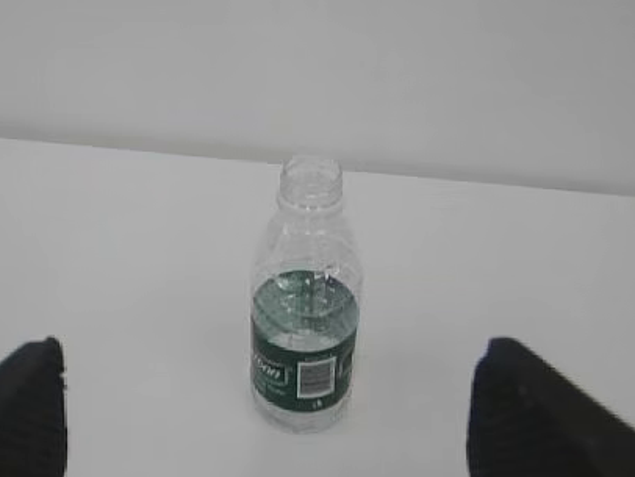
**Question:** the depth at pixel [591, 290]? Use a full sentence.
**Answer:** The distance from the camera to pixel [591, 290] is 54.5 centimeters.

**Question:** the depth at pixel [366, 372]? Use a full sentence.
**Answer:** The distance from the camera to pixel [366, 372] is 48.1 centimeters.

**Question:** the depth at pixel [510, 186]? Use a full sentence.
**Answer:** The distance from the camera to pixel [510, 186] is 63.0 centimeters.

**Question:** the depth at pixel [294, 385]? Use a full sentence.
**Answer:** The distance from the camera to pixel [294, 385] is 41.5 centimeters.

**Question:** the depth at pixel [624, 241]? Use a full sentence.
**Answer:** The distance from the camera to pixel [624, 241] is 58.6 centimeters.

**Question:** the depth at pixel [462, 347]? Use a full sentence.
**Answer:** The distance from the camera to pixel [462, 347] is 50.0 centimeters.

